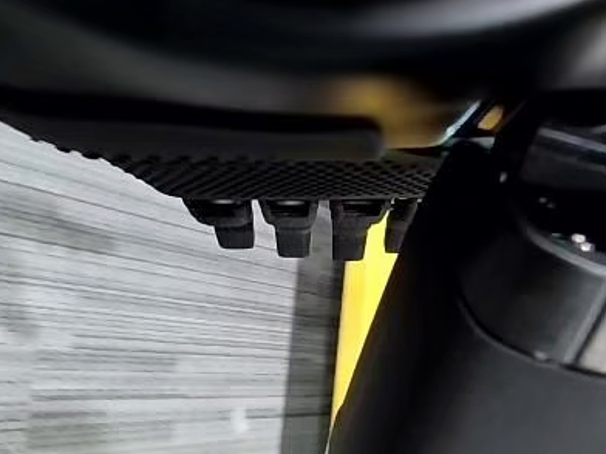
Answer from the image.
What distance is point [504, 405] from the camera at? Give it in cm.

5.7 centimetres.

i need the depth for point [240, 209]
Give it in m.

0.161 metres.

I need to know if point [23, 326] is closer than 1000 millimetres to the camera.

Yes.

